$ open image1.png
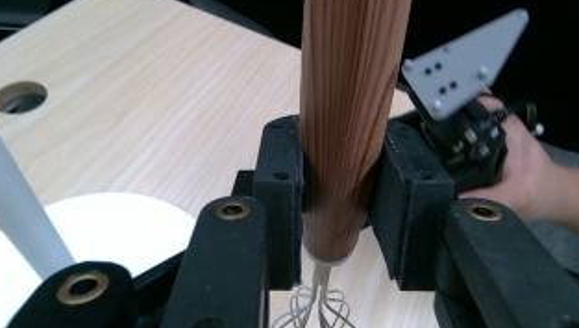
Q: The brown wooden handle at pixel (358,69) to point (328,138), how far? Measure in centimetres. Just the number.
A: 1.8
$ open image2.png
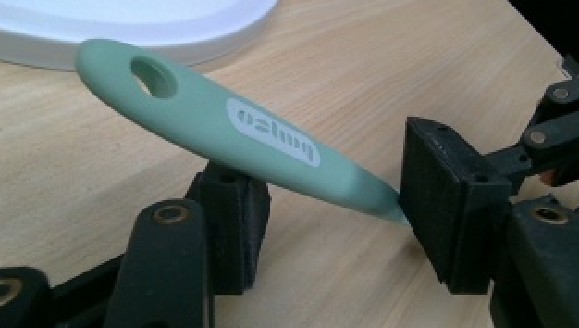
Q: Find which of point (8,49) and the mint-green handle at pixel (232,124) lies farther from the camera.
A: point (8,49)
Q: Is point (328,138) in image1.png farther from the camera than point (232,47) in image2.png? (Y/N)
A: N.
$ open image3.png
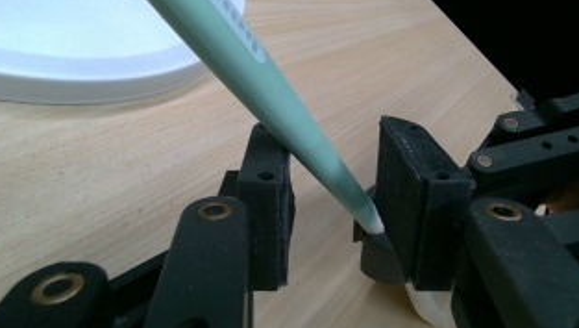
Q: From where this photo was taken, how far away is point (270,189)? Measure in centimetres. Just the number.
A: 7.4
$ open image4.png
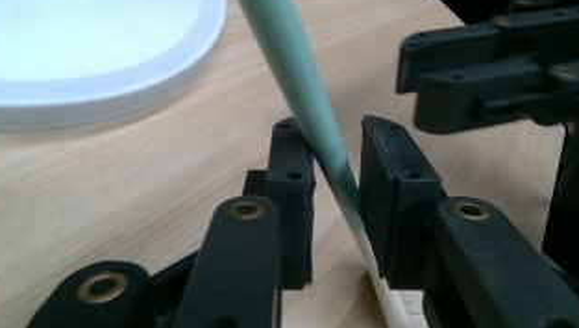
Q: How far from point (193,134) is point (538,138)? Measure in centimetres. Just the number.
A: 32.9
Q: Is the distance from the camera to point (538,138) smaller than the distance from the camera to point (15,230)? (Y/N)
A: N.
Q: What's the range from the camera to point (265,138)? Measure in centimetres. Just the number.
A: 19.0
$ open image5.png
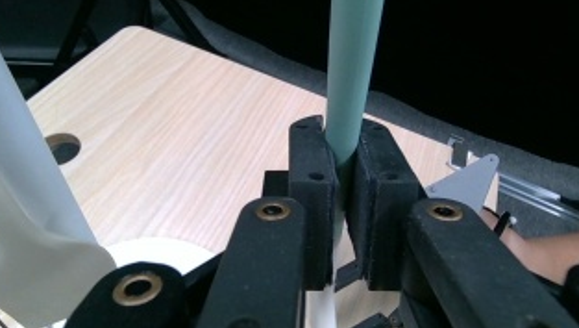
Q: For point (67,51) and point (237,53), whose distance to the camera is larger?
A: point (237,53)
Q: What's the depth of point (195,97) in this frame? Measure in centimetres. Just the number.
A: 56.2
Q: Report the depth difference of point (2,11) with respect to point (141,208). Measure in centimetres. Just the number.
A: 46.8
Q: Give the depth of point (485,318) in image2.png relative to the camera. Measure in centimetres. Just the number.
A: 16.1
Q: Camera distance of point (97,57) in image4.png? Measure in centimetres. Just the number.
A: 15.6
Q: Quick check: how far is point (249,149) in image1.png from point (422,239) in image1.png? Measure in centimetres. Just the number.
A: 35.3
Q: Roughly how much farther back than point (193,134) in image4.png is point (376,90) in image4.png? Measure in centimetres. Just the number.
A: 9.3
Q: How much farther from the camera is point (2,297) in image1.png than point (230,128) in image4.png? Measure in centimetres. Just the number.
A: 11.7
